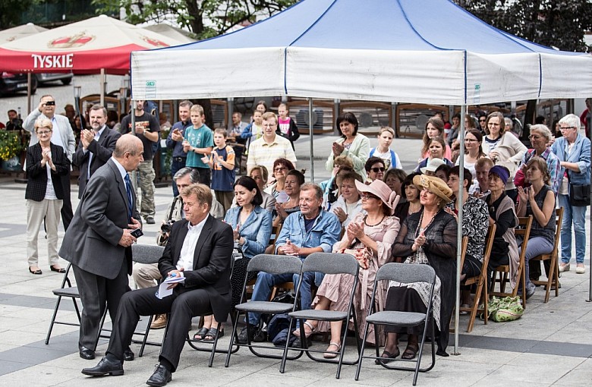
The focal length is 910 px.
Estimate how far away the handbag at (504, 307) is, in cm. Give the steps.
Opposite edges: (488, 309), (524, 309)
Actual span: about 33.8 cm
Span in the image = 524 - 488 = 36 px
Distance from the camera = focal length * actual span / span in the image = 910 * 33.8 / 36 = 854.4 cm
